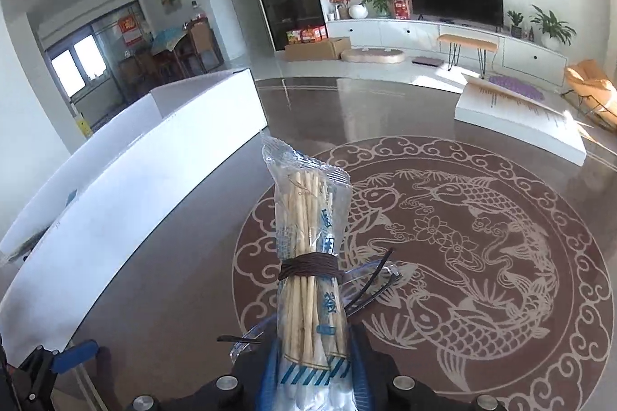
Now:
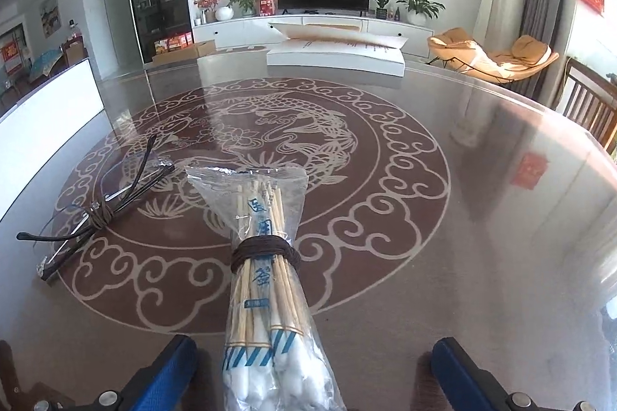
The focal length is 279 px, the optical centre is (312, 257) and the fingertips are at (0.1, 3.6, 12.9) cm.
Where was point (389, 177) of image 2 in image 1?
[577, 333]
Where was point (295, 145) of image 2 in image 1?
[512, 276]
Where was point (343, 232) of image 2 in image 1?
[538, 393]
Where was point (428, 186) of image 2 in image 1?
[598, 345]
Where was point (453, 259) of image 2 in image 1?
out of view
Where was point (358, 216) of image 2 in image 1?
[550, 378]
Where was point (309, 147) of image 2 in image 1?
[523, 283]
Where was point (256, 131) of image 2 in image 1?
[475, 242]
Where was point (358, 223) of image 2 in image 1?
[549, 386]
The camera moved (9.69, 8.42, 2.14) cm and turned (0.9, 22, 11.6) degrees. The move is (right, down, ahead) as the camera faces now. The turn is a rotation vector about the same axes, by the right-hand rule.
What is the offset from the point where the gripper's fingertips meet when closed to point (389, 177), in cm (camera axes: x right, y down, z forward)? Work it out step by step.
Match in image 1: (577, 333)
Lens distortion: too large to triangulate
Estimated depth: about 19.0 cm
Right of the camera: about 5.6 cm
Down from the camera: about -5.8 cm
Offset = (right, down, depth) - fingertips = (5.6, -5.8, 19.0) - (0.1, 3.6, 12.9) = (5.5, -9.4, 6.1) cm
Between the fingers? no
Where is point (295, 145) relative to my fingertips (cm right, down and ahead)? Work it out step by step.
Match in image 1: (512, 276)
Lens distortion: significant, but it mostly cancels in the depth
With the camera's turn undone = (512, 276) rotated by (-0.9, -22, -11.6) degrees = (380, 253)
Disparity in y = 253 - 145 = 108 px
Pixels from centre = 253 - 257 = -4 px
Depth = (focal length * move down - pixels from centre * move ahead) / disparity = (279 * 8.42 - (-4) * 2.14) / 108 = (2349.18 - (-8.56)) / 108 = 2357.74 / 108 = 21.8 cm
Right of the camera: about -1.4 cm
Down from the camera: about -9.4 cm
Offset = (right, down, depth) - fingertips = (-1.4, -9.4, 21.8) - (0.1, 3.6, 12.9) = (-1.5, -13.0, 8.9) cm
Between the fingers? no
